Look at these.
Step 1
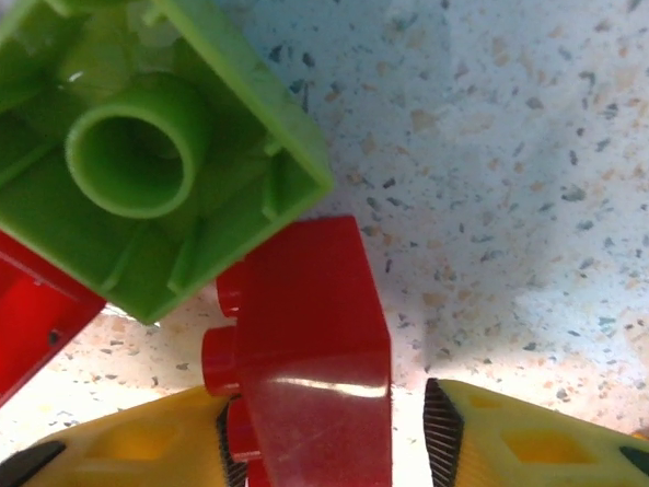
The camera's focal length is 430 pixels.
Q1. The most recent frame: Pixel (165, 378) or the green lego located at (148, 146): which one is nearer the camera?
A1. That would be the green lego located at (148, 146).

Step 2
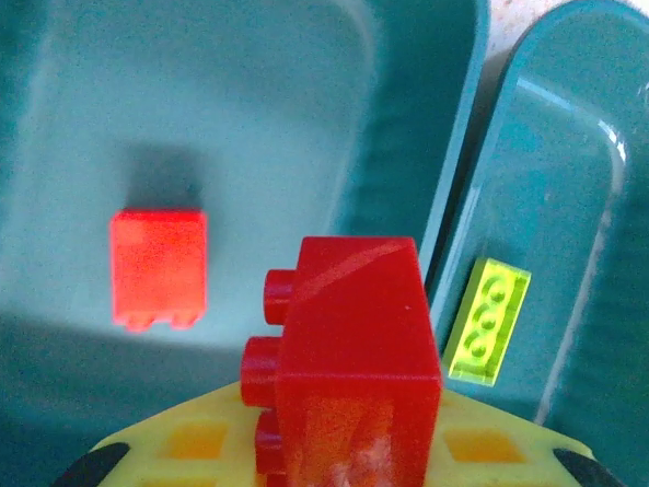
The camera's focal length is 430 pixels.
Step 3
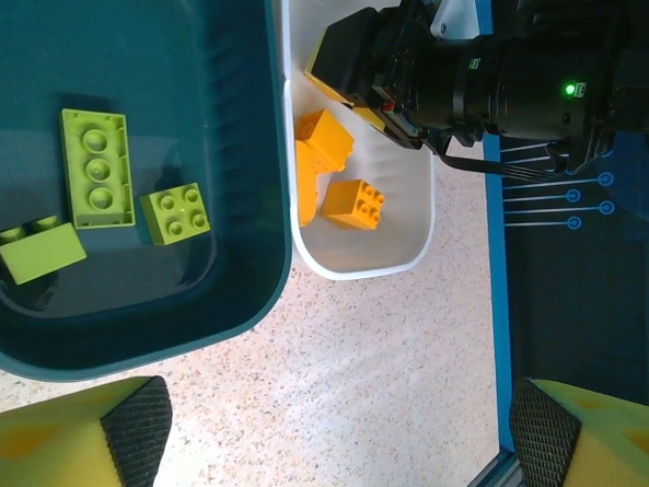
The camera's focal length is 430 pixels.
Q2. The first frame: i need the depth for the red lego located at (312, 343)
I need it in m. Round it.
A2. About 0.05 meters.

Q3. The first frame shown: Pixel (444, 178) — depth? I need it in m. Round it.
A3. Around 0.07 meters.

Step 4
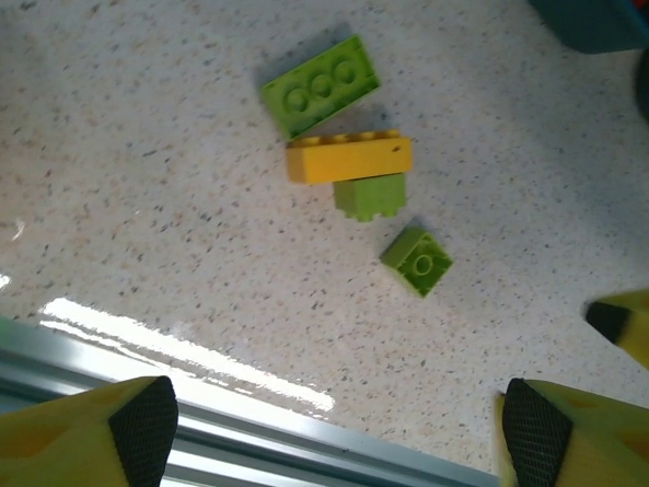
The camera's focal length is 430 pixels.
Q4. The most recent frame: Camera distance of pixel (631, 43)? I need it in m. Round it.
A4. Estimated at 0.26 meters.

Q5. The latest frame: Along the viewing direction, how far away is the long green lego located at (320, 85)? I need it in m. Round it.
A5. The camera is 0.23 meters from the long green lego located at (320, 85).

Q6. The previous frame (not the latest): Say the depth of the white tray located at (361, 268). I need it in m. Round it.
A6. 0.32 meters.

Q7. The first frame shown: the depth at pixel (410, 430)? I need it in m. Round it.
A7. About 0.11 meters.

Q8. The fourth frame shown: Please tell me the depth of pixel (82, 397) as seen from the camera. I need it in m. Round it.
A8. Its depth is about 0.08 meters.

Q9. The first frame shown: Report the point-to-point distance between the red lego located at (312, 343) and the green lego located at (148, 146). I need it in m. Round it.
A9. Straight line: 0.03 meters.

